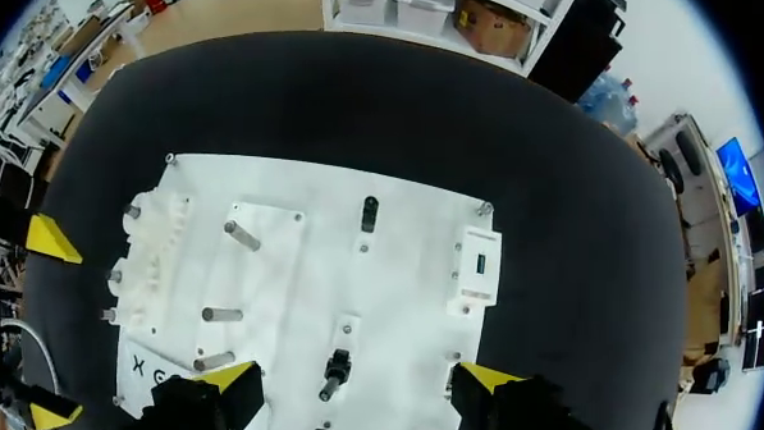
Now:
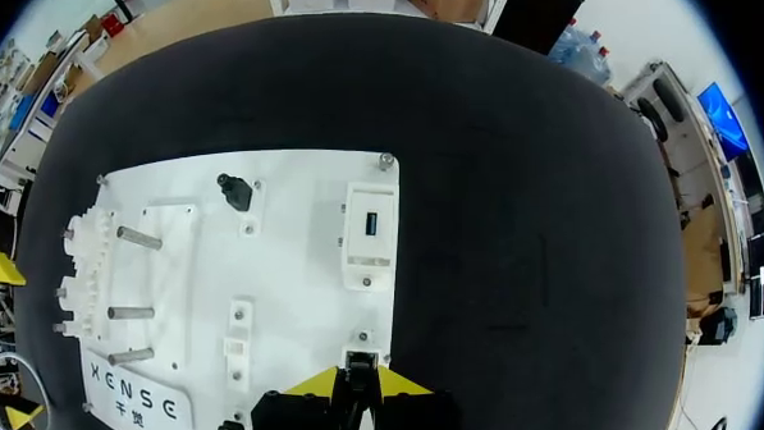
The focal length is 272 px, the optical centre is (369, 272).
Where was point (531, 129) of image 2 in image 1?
[584, 192]
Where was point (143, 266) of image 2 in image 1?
[232, 265]
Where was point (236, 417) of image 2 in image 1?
[325, 426]
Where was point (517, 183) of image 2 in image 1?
[571, 239]
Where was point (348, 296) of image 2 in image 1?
[448, 320]
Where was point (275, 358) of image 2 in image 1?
[377, 370]
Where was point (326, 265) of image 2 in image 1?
[433, 292]
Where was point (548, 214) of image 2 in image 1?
[590, 266]
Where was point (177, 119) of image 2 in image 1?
[268, 117]
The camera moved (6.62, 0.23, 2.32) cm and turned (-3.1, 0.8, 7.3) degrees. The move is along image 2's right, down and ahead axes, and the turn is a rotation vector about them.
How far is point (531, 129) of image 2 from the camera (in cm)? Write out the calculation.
Same point in image 1: (584, 192)
Lens distortion: too large to triangulate
Depth ≈ 18.1 cm
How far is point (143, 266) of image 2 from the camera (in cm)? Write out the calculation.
Same point in image 1: (232, 265)
Lens distortion: too large to triangulate
Depth ≈ 15.1 cm
